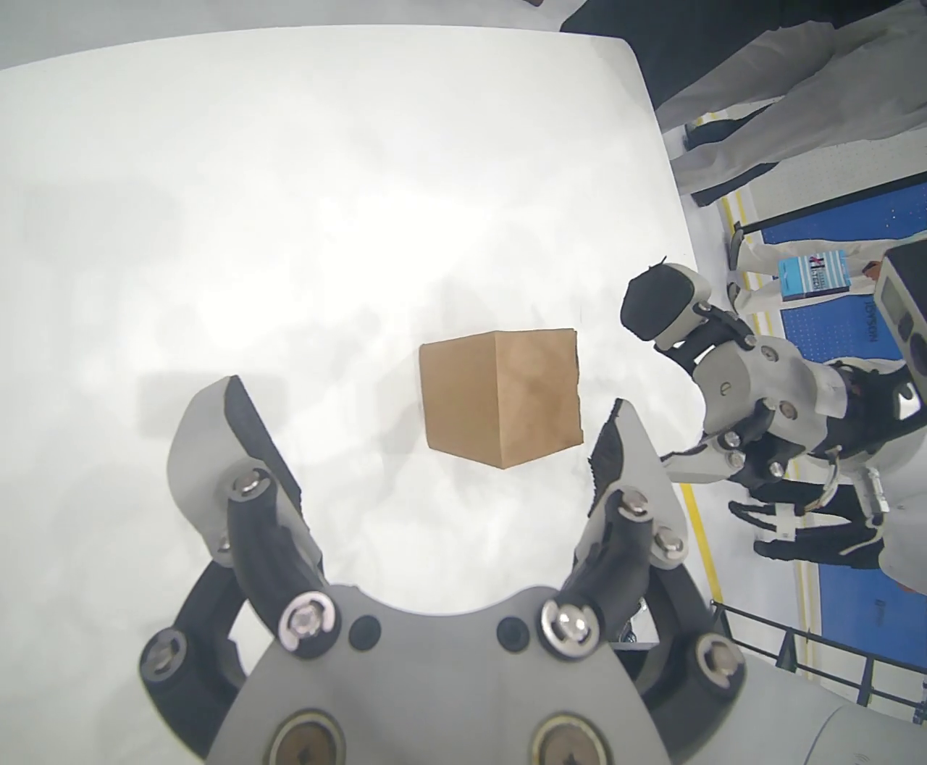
I need the width of the carton. Reply in plain English.
Answer:
The estimated width of the carton is 10.9 centimetres.
How far does the camera sit from the carton? Reply in plain English.
Answer:
The carton lies at roughly 20.0 centimetres from the camera.
